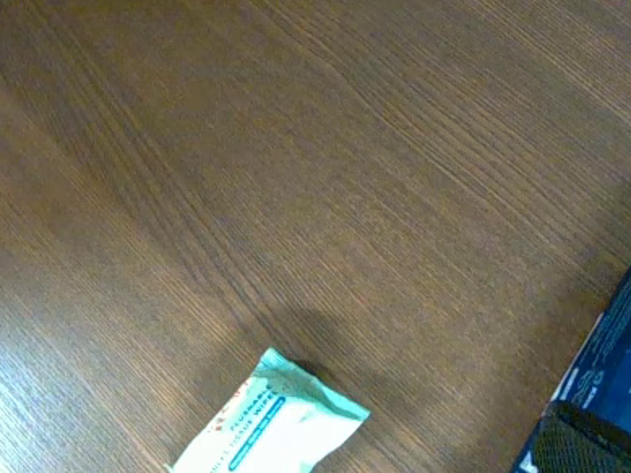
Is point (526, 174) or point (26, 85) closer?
point (526, 174)

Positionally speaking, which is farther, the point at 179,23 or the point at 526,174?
the point at 179,23

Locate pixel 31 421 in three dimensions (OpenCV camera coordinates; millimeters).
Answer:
(-189, 123, 333)

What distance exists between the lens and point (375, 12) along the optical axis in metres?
0.39

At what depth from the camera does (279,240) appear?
1.164 ft

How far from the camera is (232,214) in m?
0.36

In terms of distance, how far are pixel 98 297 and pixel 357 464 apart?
203 millimetres

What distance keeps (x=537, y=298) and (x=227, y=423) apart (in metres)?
0.21

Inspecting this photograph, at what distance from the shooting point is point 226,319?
1.130ft

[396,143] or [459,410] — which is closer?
[459,410]

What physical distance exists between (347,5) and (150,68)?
0.506ft

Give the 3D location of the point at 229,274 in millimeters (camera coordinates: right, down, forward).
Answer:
(-58, 26, 351)

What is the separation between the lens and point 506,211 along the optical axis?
1.159ft

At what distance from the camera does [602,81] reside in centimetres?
37.1

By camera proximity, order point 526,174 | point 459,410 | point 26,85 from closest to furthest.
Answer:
1. point 459,410
2. point 526,174
3. point 26,85

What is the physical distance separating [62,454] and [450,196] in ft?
1.00

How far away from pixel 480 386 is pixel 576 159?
6.39 inches

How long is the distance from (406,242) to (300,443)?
5.68 inches

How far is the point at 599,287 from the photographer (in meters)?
0.34

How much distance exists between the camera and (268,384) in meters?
0.30

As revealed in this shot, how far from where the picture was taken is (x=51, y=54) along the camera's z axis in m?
0.40

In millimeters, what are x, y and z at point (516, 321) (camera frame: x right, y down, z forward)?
(125, 53, 337)

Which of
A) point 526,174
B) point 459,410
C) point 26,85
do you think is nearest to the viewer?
point 459,410
